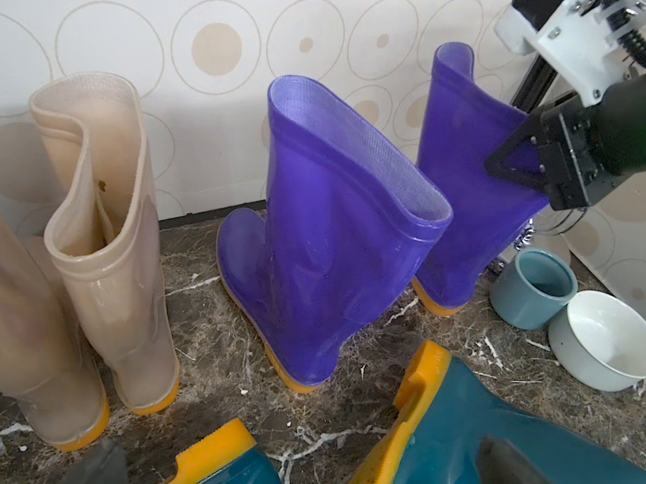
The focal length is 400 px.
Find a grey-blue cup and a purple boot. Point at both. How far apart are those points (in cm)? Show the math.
Grey-blue cup: at (534, 266), depth ≈ 52.2 cm
Purple boot: at (317, 266), depth ≈ 30.8 cm
Gap across the image ≈ 29.6 cm
Depth gap = 52.2 - 30.8 = 21.4 cm
Straight-line distance = sqrt(gap across the image^2 + depth gap^2) = sqrt(29.6^2 + 21.4^2) = 36.5 cm
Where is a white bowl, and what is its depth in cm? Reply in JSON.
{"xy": [597, 325], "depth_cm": 51.9}
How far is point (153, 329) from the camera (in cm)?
31.3
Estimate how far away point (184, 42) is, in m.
0.436
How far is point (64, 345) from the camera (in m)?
0.286
